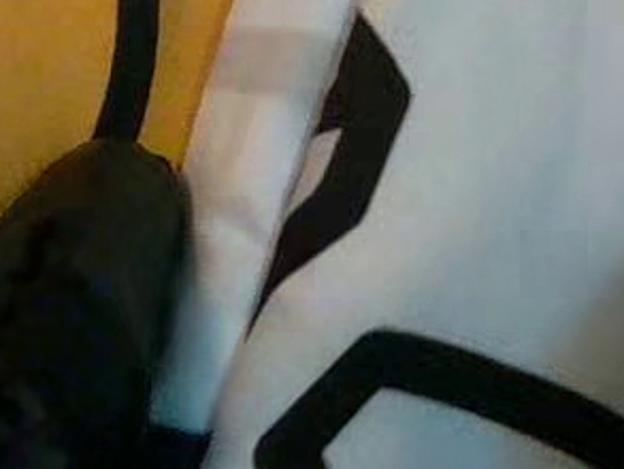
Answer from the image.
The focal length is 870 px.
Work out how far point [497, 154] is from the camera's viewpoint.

Around 96 mm.

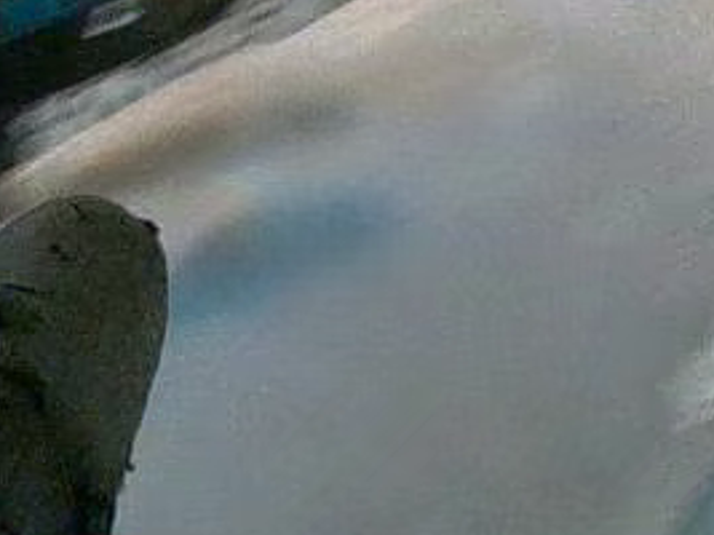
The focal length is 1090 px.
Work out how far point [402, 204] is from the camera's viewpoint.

Around 282 mm.

